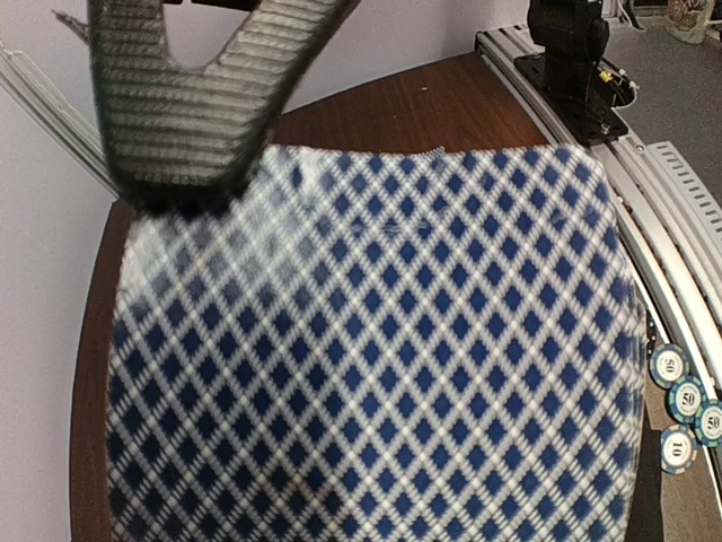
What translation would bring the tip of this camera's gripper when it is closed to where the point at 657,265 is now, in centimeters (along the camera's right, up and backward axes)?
(26.4, 6.7, -19.1)

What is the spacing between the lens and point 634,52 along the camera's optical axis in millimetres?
418

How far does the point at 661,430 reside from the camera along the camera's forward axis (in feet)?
0.728

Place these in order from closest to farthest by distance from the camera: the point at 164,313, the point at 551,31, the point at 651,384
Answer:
the point at 164,313, the point at 651,384, the point at 551,31

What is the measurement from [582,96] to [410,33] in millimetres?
271

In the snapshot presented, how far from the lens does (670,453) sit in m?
0.211

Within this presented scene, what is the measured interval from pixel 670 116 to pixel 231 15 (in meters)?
0.617

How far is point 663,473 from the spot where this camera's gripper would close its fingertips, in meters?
0.270

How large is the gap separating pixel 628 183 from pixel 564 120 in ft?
0.364

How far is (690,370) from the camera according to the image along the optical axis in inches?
9.33

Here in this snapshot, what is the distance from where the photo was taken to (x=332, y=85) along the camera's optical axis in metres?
0.537

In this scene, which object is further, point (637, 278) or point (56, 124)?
point (56, 124)

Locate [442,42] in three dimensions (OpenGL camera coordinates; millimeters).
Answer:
(113, 381, -515)

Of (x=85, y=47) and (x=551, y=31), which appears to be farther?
(x=85, y=47)

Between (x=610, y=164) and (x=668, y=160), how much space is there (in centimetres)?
7.7

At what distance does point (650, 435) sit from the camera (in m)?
0.220

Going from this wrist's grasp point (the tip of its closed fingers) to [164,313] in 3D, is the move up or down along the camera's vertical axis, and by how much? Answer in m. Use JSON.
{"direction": "up", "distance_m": 0.048}

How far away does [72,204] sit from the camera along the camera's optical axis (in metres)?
0.515

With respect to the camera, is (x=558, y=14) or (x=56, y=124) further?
(x=56, y=124)

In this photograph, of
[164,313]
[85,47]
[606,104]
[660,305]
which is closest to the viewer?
[164,313]

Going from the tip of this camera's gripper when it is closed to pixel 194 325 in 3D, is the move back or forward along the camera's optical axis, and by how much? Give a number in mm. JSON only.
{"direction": "back", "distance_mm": 49}

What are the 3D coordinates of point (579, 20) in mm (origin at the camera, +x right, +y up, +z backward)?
(209, 263, -281)

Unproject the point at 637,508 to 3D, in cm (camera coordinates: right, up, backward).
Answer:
(19.5, -16.6, -19.7)

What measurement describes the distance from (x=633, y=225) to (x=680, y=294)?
0.083 meters

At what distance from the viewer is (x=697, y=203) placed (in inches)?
11.52

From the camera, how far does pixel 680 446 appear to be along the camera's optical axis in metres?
0.210

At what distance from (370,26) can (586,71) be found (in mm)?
305
